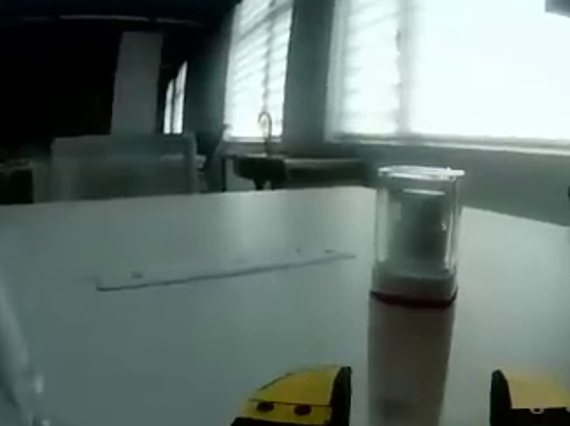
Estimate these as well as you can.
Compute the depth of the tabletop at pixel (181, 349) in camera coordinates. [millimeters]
The camera is 241 millimetres from the tabletop at pixel (181, 349).
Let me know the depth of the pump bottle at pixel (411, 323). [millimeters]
Approximately 115 millimetres.
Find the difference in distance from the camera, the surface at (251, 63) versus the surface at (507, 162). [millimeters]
The surface at (251, 63) sits 2243 millimetres further back.
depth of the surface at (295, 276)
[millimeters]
397 millimetres from the camera.
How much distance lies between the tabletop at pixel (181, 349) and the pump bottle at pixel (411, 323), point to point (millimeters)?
Just about 181 millimetres.
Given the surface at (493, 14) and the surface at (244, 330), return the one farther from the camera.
The surface at (493, 14), I'd say.
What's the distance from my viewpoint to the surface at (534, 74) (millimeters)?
Maybe 972 millimetres.
